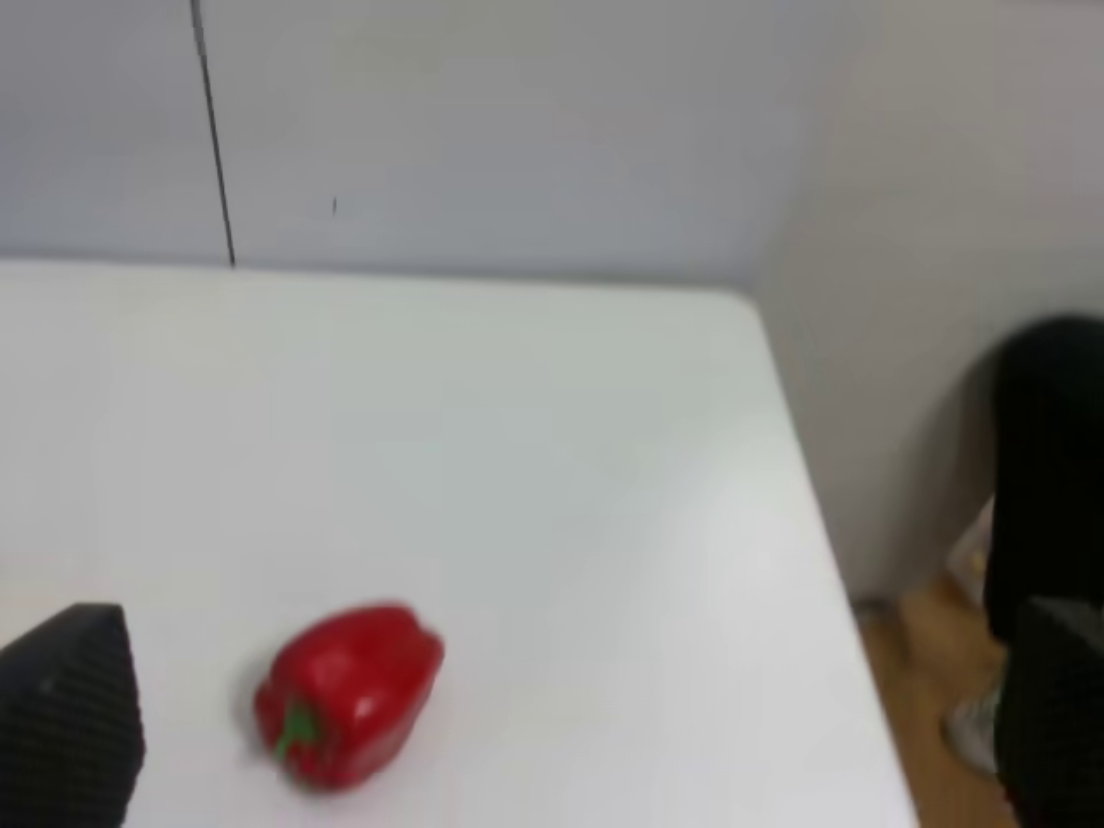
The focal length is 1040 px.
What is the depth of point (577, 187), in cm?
74.0
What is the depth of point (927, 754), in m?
1.478
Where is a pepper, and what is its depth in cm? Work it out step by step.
Position in the image: (349, 694)
Edges: (281, 760), (419, 622)
Size in pixels = √((419 − 281)² + (760 − 622)²) = 195 px
True size ≈ 9.2 cm
Distance = focal length × true size / size in pixels = 1040 × 9.2 / 195 = 49.1 cm
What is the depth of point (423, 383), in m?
0.740
